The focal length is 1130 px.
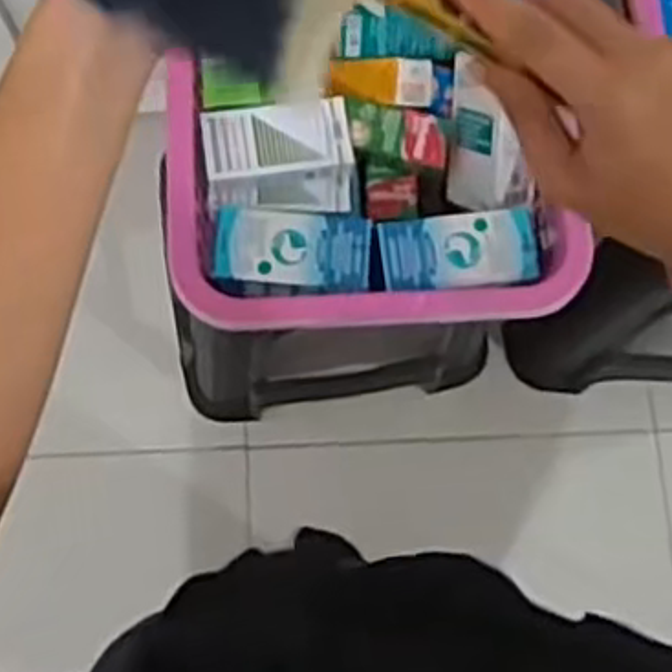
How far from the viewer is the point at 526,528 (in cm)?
146.0

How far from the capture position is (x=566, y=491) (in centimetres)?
144.4

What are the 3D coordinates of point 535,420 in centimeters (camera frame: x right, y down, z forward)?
(24.5, 9.9, 144.1)

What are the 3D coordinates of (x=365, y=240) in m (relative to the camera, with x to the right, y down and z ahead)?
(0.022, -0.074, 0.864)

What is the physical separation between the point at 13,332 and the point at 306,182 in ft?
1.657

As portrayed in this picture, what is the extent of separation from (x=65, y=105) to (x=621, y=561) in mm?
1168

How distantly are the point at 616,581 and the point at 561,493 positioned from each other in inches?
4.55

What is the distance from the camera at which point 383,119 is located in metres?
0.902

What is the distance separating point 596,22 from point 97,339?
1.042m

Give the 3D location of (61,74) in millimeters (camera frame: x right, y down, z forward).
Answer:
(-99, -94, 393)

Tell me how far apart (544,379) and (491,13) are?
1017mm

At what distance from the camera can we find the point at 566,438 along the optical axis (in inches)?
56.49

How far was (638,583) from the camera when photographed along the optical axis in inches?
55.69

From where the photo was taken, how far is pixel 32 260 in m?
0.397

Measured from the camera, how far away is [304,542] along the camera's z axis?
1380mm

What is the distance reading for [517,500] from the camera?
1.460 m

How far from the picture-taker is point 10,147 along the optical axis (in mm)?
394

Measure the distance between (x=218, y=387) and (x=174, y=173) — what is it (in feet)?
1.574
